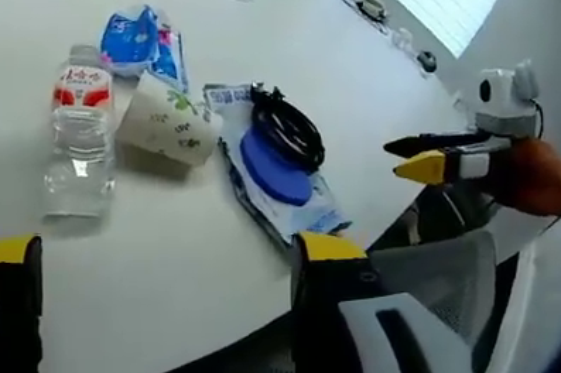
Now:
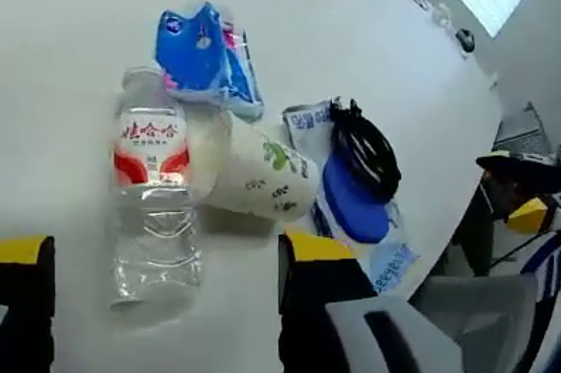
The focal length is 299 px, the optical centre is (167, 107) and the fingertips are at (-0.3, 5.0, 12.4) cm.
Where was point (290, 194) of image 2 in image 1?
[192, 131]
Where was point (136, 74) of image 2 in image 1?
[79, 47]
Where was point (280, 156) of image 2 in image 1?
[182, 101]
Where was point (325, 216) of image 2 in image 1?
[241, 173]
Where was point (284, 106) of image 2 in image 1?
[204, 84]
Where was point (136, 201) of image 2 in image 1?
[64, 125]
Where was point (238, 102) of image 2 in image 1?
[161, 76]
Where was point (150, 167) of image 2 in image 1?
[77, 96]
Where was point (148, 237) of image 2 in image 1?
[73, 160]
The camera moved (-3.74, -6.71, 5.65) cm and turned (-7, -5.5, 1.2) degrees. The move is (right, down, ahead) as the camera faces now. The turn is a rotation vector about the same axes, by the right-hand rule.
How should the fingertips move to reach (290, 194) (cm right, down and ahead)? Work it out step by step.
Same point in image 1: (192, 131)
Lens distortion: too large to triangulate
Estimated depth: about 17.9 cm
Right of the camera: about 8.1 cm
Down from the camera: about 5.7 cm
Offset = (right, down, depth) - fingertips = (8.1, 5.7, 17.9) - (-0.3, 5.0, 12.4) = (8.4, 0.7, 5.5) cm
If I closed now, would that point be between the fingertips? no
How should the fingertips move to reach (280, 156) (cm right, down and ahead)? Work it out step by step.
Same point in image 1: (182, 101)
Lens distortion: small
Without the rotation = (182, 101) rotated by (7, 5.5, -1.2) degrees = (211, 63)
Shift in y = 63 - 156 = -93 px
Pixels from centre = 63 - 107 = -44 px
Depth = (focal length * move down - pixels from centre * move ahead) / shift = (299 * (-6.71) - (-44) * 5.65) / (-93) = (-2006.29 - (-248.6)) / (-93) = -1757.69 / (-93) = 18.9 cm
Right of the camera: about 7.6 cm
Down from the camera: about 3.3 cm
Offset = (right, down, depth) - fingertips = (7.6, 3.3, 18.9) - (-0.3, 5.0, 12.4) = (7.9, -1.7, 6.5) cm
If I closed now, would that point be between the fingertips? no
